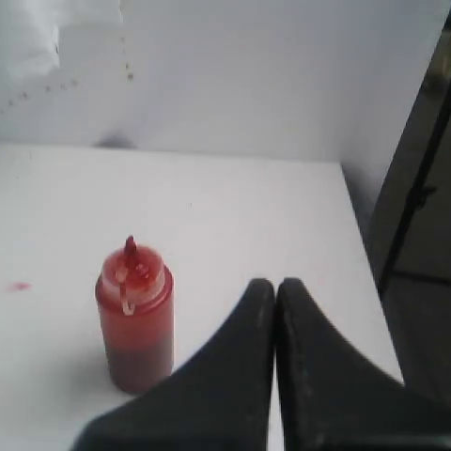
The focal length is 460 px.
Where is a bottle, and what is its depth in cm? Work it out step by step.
Location: (135, 320)
Opposite edges: (100, 315), (173, 315)
Span in the image = 173 - 100 = 73 px
True span ≈ 6.8 cm
Depth = focal length * true span / span in the image = 460 * 6.8 / 73 = 42.8 cm
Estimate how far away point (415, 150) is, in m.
2.304
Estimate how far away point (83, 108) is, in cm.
75.2
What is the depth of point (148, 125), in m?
0.785
